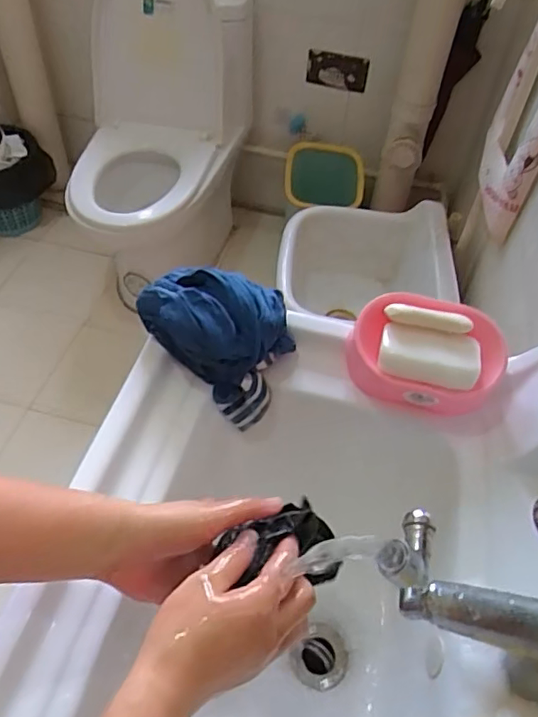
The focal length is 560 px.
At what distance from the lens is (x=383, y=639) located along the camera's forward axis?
1.920 ft

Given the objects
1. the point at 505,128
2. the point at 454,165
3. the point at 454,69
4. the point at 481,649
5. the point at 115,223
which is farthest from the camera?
the point at 454,165

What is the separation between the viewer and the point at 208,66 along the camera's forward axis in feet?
5.034

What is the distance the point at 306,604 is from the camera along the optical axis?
0.400 metres

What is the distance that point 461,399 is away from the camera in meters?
0.566

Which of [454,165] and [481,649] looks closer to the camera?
[481,649]

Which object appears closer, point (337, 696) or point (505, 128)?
point (337, 696)

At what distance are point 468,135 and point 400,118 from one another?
269 mm

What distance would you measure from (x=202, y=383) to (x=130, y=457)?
110mm

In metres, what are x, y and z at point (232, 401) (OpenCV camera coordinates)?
(-0.039, 0.046, 0.603)

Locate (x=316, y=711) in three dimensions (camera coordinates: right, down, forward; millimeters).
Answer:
(46, 341, 545)

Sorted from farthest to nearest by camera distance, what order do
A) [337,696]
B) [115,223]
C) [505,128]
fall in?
1. [115,223]
2. [505,128]
3. [337,696]

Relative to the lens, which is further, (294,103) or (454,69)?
(294,103)

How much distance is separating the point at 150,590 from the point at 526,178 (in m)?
0.896

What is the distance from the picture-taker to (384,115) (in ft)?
5.691

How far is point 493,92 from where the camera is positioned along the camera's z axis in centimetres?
154.8

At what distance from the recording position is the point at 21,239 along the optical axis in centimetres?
190.3

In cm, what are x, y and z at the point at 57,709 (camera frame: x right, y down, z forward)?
(-15.8, 26.3, 43.3)

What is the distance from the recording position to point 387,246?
1398 mm

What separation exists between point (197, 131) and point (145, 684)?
1.508m

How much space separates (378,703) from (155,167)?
1.453 m

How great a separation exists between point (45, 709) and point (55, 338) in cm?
139.1

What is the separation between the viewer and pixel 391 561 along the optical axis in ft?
1.089
